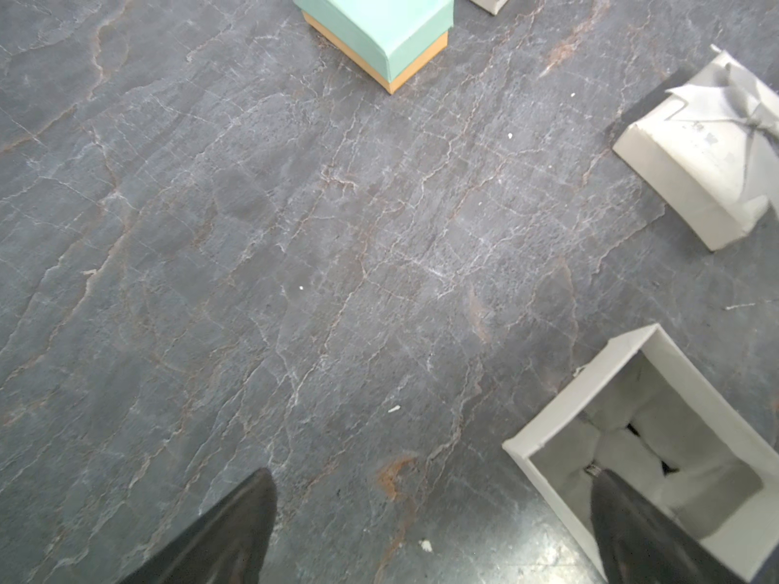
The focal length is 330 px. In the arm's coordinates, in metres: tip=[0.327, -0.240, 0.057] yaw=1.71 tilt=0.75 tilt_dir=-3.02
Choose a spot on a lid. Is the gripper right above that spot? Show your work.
Lid: at (720, 147)
Spot straight below the gripper: (433, 450)
Offset right in the picture ≈ 0.139 m
Offset up in the picture ≈ 0.130 m
Picture right, in the arm's axes = (cos(yaw), sin(yaw)) = (cos(1.71), sin(1.71)) = (-0.139, 0.990)
Picture up, in the arm's axes = (-sin(yaw), cos(yaw)) = (-0.990, -0.139)
Move = offset right × picture right + offset up × picture up = 0.139 × (-0.139, 0.990) + 0.130 × (-0.990, -0.139) = (-0.148, 0.120) m
Target = tip + move = (0.327, -0.240) + (-0.148, 0.120) = (0.179, -0.120) m
Distance to move = √((-0.148)² + 0.120²) = 0.191 m
Lined up (within 0.02 m)? 0.191 ≥ 0.02, so no
